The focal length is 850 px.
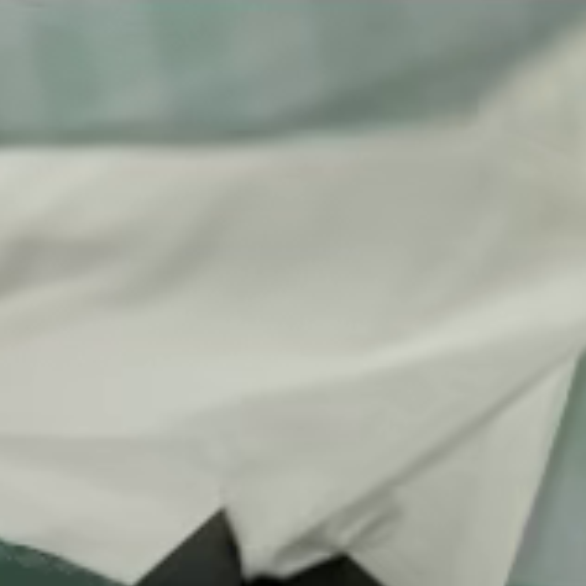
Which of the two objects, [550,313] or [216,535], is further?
[550,313]

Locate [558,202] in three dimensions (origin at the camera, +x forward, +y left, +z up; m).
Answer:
(0.292, -0.088, 0.030)

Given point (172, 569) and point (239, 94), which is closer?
point (172, 569)

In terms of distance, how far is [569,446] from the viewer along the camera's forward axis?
0.994 feet

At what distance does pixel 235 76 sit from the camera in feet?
1.129

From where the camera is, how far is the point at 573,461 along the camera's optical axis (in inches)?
11.93

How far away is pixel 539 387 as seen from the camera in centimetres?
30.2

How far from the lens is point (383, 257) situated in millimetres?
316

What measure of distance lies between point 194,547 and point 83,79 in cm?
28.1

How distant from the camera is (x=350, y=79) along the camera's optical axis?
0.318m

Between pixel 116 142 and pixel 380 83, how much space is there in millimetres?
126

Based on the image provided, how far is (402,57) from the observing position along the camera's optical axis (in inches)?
12.06

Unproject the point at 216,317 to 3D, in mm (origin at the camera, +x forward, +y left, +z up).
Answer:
(336, 30, -10)

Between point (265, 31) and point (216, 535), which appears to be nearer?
point (216, 535)

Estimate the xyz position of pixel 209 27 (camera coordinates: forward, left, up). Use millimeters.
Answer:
(348, 34, 106)

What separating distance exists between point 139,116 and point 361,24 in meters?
0.111

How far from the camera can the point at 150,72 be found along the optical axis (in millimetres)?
367

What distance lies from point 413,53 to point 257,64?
2.57 inches

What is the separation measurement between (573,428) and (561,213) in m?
0.075

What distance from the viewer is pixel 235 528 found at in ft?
0.565

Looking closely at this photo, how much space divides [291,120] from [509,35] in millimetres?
86
